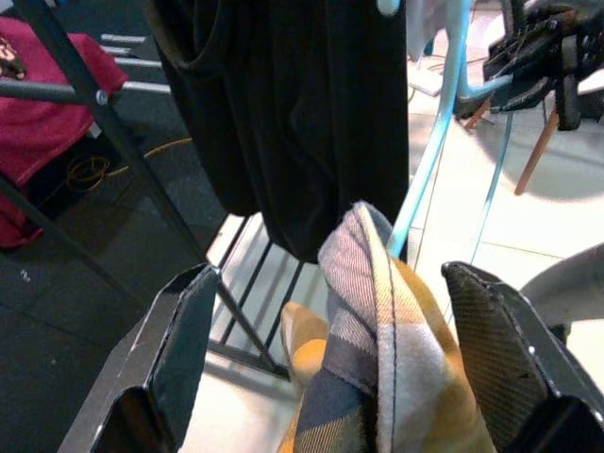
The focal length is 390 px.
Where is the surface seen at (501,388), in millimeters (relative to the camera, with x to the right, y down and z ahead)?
(40, 33, 78)

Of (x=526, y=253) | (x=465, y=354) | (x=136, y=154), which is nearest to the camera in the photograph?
(x=465, y=354)

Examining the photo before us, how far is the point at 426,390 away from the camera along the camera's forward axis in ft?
0.300

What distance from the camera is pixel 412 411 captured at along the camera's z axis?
8.9 centimetres

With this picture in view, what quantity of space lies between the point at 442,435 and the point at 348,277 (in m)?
0.046

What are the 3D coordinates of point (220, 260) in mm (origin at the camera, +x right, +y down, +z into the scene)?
(-232, 95, 1036)

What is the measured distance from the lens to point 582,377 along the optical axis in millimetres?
66

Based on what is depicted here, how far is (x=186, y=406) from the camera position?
80 mm

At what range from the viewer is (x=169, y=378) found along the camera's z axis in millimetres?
71

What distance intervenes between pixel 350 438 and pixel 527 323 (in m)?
0.049

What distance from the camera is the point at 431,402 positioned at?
9.2 centimetres

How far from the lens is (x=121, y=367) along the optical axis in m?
0.069

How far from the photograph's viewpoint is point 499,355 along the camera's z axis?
0.079 m

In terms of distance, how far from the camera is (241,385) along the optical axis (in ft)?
2.939

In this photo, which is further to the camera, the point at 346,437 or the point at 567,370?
the point at 346,437

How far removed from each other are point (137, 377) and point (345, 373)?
0.052 metres

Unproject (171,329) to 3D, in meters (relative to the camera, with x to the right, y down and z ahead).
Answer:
(-0.027, 0.021, 0.076)

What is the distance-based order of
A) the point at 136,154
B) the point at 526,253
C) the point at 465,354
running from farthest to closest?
the point at 526,253
the point at 136,154
the point at 465,354

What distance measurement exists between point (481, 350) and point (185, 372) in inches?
2.55

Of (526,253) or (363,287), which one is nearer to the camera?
(363,287)

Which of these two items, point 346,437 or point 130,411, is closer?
point 130,411

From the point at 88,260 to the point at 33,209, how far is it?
11.3 cm

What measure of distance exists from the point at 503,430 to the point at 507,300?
0.087 feet
